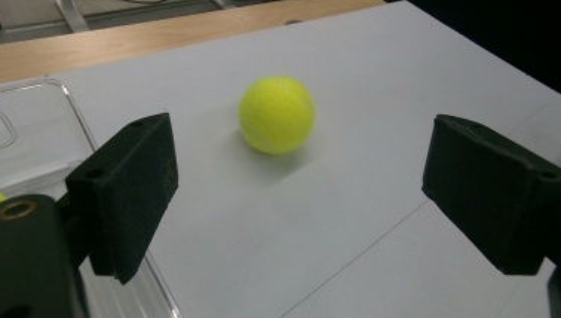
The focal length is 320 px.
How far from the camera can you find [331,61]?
419mm

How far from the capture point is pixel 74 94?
0.297 m

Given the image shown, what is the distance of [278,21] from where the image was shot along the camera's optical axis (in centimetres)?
50.9

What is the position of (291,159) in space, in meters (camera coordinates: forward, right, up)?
(0.294, 0.010, -0.001)

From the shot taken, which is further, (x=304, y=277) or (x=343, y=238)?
(x=343, y=238)

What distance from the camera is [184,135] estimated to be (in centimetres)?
28.8

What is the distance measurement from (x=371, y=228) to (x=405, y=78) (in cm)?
25.2

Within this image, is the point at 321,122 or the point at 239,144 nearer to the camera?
the point at 239,144

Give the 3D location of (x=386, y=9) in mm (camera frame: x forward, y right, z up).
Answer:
(572, 189, 266)

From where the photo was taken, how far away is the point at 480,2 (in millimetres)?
991

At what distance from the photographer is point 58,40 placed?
1.243 feet

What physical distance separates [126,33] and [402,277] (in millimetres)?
420

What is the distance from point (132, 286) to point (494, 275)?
27.2cm

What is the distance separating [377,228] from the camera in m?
0.264

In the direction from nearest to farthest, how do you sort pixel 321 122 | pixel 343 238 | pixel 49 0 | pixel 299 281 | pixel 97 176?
pixel 97 176 → pixel 299 281 → pixel 343 238 → pixel 321 122 → pixel 49 0

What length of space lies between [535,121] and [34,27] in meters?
1.856

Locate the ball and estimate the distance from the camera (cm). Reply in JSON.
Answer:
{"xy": [276, 115], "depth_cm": 24.9}

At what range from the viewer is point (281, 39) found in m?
0.434
